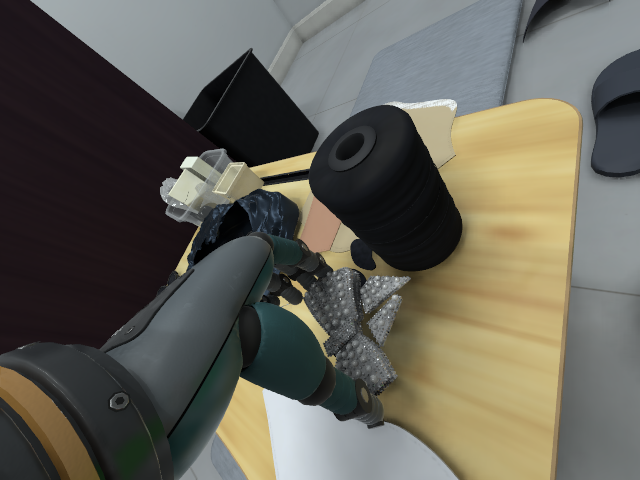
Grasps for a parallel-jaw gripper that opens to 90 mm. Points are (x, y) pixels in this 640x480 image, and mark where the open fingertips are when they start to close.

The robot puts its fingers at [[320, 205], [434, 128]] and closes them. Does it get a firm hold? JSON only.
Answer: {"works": true}

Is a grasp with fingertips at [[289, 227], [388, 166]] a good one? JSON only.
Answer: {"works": false, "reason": "finger_hits_object"}

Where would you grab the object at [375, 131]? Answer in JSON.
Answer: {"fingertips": [[323, 220], [436, 132]]}

